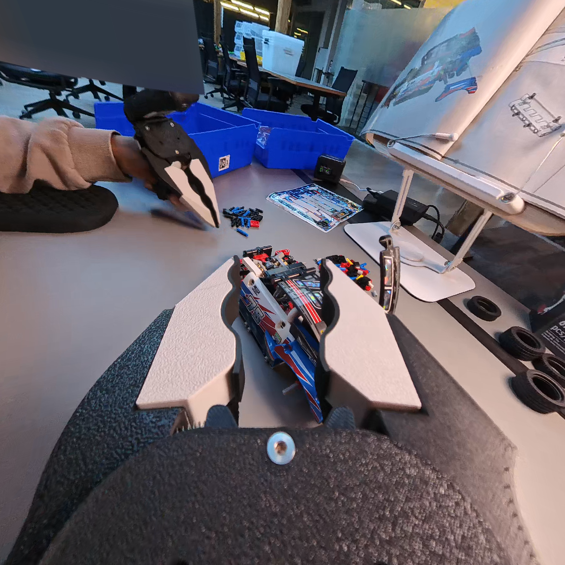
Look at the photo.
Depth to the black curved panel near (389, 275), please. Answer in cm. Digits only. 19.2
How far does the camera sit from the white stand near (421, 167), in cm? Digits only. 35.3
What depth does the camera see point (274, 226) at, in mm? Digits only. 449
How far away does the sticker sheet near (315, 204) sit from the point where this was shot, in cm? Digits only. 54.4
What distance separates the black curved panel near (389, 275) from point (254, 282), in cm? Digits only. 13.7
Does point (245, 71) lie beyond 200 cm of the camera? yes
